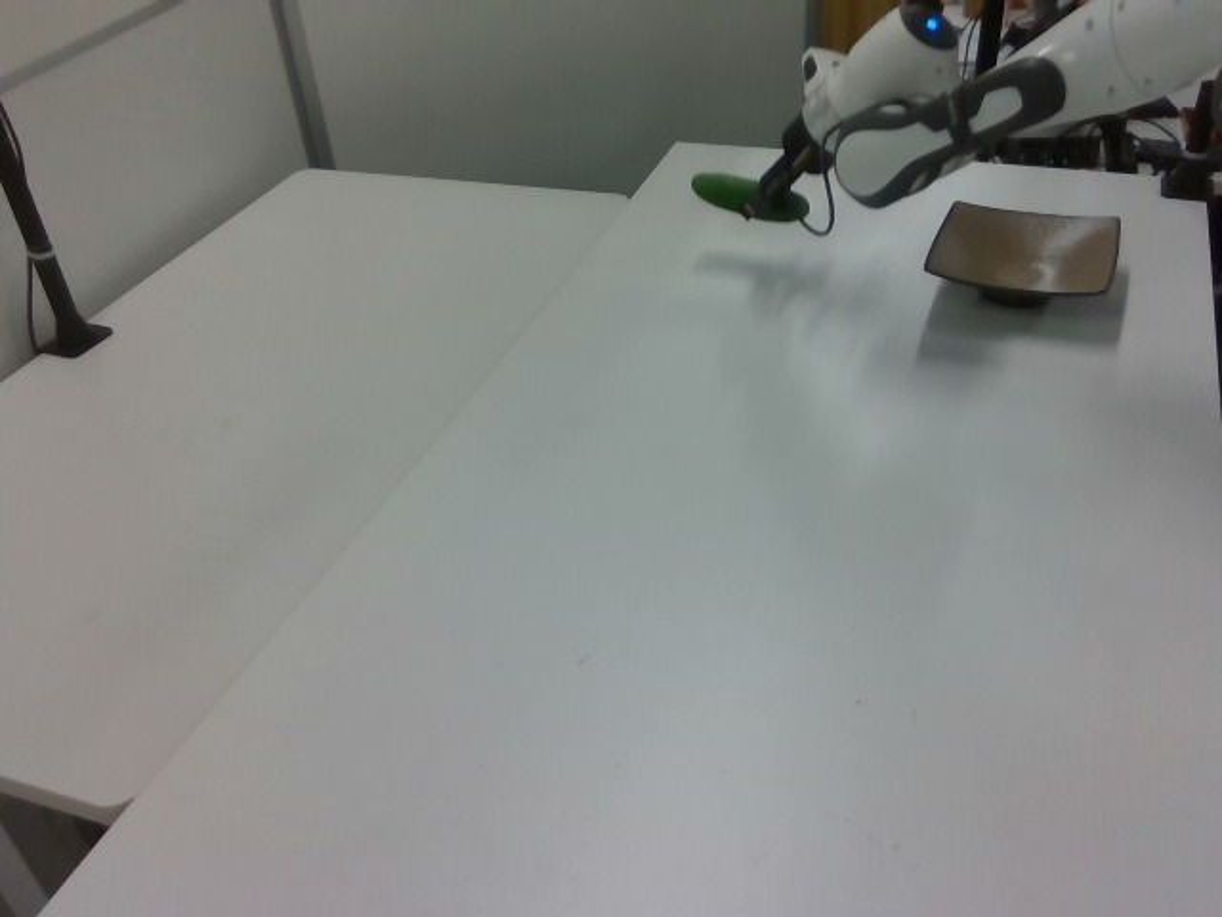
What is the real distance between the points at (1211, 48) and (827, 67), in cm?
45.2
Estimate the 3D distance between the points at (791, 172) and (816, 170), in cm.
3.0
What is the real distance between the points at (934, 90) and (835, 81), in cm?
11.9
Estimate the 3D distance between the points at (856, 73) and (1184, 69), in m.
0.351
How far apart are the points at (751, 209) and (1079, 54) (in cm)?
50.1
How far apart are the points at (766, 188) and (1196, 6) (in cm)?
52.9
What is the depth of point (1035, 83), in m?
1.074
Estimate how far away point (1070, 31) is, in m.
1.065
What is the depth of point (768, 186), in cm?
141.0
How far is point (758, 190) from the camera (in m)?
1.422
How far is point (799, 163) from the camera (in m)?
1.394
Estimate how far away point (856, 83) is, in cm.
127.2
